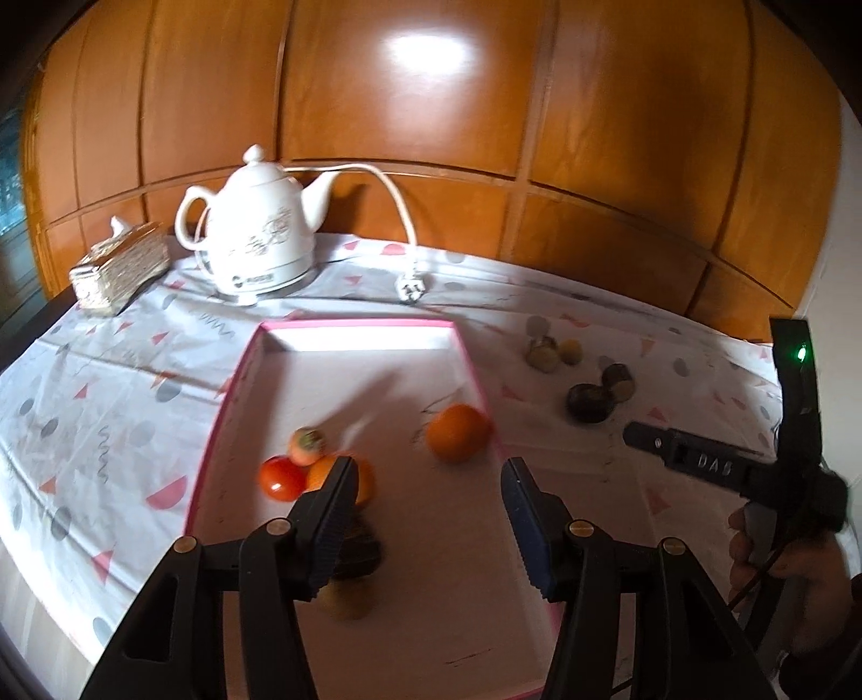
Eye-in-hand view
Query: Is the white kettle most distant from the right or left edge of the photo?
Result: right
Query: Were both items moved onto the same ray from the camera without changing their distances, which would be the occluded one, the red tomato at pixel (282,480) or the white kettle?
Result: the white kettle
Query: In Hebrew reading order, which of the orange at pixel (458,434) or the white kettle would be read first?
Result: the orange
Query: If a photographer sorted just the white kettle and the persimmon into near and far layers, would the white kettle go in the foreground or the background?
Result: the background
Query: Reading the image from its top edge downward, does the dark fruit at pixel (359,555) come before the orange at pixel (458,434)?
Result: no
